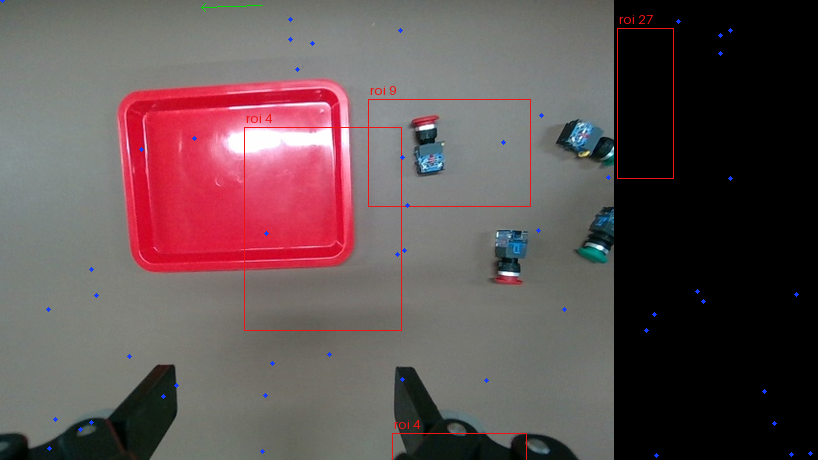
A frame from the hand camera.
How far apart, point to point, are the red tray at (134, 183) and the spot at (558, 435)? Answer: about 76.1cm
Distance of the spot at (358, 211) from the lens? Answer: about 55.8cm
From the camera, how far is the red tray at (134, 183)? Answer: about 54.3cm
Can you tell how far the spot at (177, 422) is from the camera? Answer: about 60.9cm
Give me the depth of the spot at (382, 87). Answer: about 53.5cm
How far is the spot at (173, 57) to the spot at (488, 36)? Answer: about 45.4cm
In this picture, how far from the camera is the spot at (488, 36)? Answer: about 52.0cm
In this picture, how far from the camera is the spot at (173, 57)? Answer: about 54.1cm
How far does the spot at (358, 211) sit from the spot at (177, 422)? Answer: about 45.4cm
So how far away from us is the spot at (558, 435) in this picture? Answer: about 58.4cm
